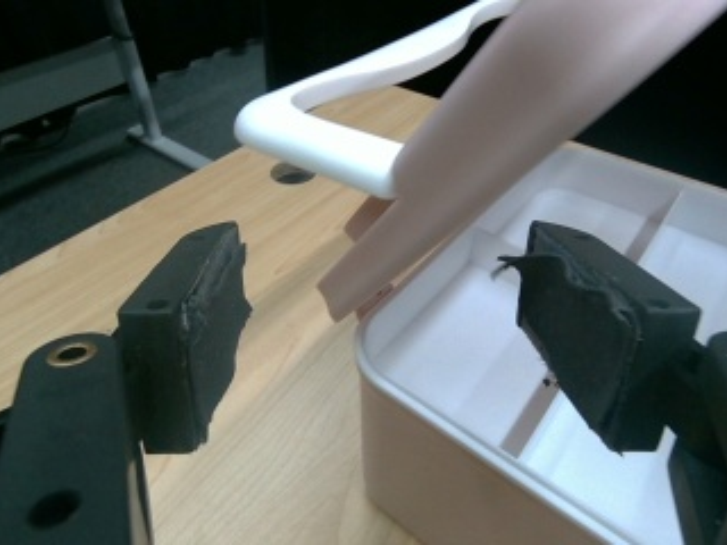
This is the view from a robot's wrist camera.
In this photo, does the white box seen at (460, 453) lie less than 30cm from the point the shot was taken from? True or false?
true

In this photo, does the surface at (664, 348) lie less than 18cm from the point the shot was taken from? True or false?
true

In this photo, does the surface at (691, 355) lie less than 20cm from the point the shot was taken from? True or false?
true

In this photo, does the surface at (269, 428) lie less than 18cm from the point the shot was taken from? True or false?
false

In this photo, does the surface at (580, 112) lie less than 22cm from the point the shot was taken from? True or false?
true

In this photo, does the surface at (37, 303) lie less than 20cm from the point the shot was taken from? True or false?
false

